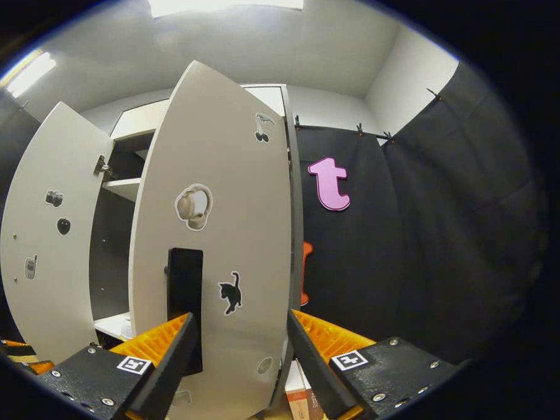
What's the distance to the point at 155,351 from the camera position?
The point at 155,351 sits about 6.8 centimetres away.
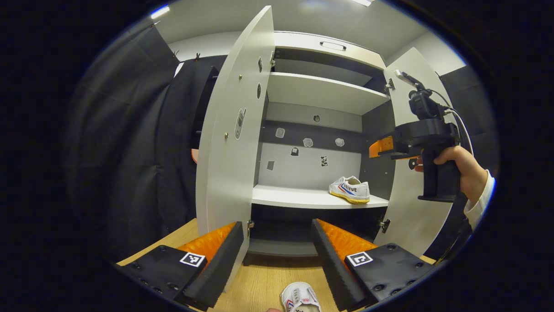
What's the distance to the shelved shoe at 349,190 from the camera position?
The shelved shoe at 349,190 sits about 37.5 centimetres away.
